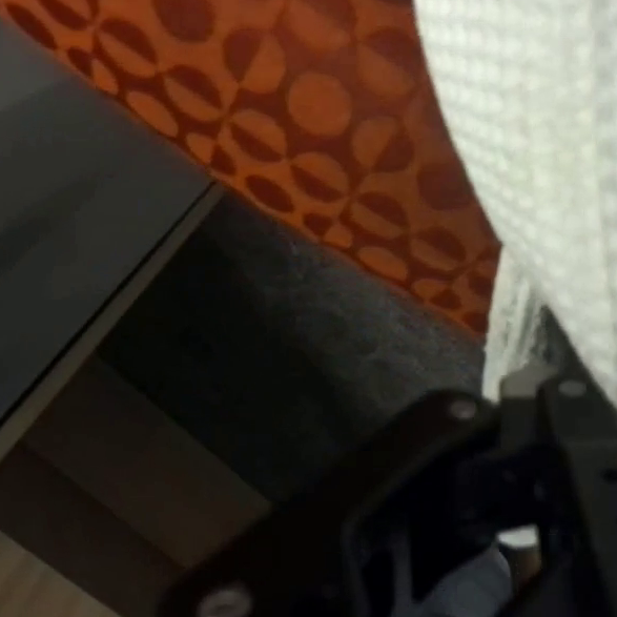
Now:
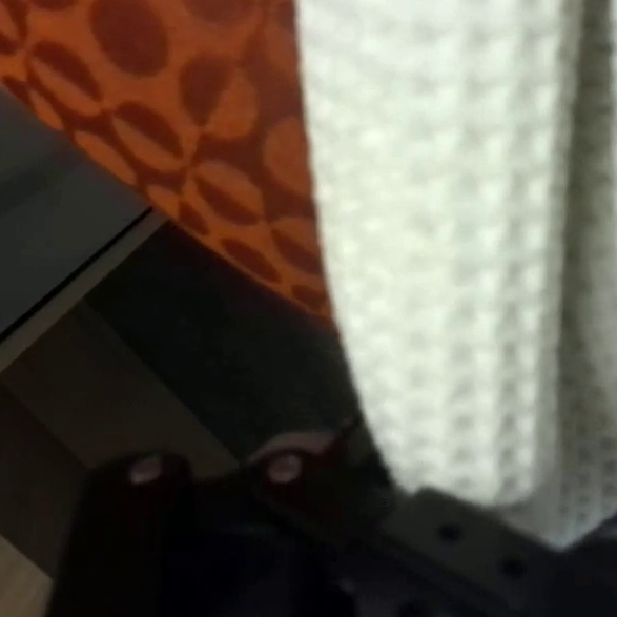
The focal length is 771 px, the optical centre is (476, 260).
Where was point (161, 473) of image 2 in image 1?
on the gripper
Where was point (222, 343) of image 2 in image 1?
[229, 372]
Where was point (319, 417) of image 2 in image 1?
[329, 436]
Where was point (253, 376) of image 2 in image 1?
[264, 401]
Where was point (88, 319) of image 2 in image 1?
[94, 365]
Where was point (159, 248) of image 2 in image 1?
[157, 287]
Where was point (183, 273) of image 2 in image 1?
[183, 309]
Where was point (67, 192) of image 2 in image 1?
[76, 240]
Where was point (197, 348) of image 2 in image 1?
[204, 381]
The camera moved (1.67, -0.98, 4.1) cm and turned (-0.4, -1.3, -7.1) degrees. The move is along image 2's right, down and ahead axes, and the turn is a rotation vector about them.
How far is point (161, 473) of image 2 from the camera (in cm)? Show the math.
Same point in image 1: it moves with the camera, so can't triangulate
Estimated depth ≈ 10.5 cm
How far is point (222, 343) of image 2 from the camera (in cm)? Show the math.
Same point in image 1: (229, 372)
Lens distortion: small
With the camera's turn undone = (229, 372) rotated by (0.4, 1.3, 7.1) degrees = (237, 336)
Shift in x = 237 - 222 = 15 px
Pixels from centre = 237 - 476 = -239 px
Depth = (focal length · move right - pixels from centre · move ahead) / shift = (771 · 1.67 - (-239) · 4.1) / 15 = (1287.57 - (-979.9)) / 15 = 2267.47 / 15 = 151.2 cm
